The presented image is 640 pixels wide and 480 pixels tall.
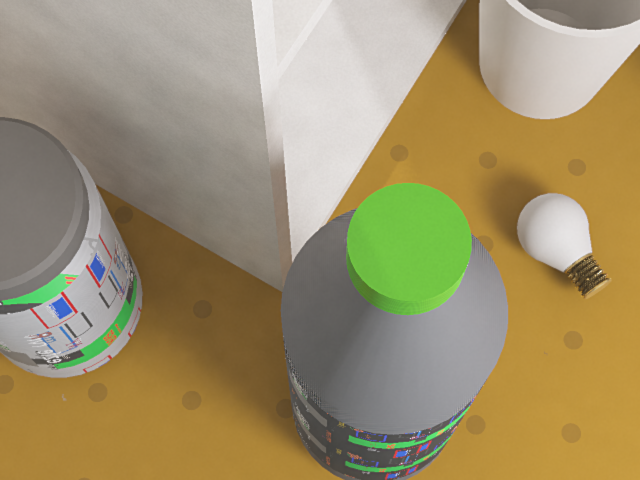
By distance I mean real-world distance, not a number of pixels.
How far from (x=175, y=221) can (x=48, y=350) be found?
0.083 m

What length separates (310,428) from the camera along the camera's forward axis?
1.372 feet

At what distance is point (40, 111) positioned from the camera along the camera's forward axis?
0.464 m

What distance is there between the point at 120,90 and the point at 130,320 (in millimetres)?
124

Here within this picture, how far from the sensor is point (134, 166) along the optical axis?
458mm

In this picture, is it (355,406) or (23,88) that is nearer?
(355,406)

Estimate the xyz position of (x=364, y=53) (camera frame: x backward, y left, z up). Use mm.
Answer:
(-530, -19, 81)

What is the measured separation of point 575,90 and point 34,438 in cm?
25.9

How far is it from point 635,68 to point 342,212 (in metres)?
0.146

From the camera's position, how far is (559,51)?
0.450 meters

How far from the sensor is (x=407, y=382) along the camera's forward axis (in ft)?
1.078

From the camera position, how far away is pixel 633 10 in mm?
494

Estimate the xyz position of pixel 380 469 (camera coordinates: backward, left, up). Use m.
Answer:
(-0.433, -0.022, -0.082)

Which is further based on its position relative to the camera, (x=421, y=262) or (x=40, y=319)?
(x=40, y=319)

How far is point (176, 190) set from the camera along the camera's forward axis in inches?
17.93

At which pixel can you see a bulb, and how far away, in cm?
(561, 240), 48.4 cm

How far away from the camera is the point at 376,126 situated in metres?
0.519

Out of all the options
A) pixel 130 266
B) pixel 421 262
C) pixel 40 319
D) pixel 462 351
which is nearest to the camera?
pixel 421 262
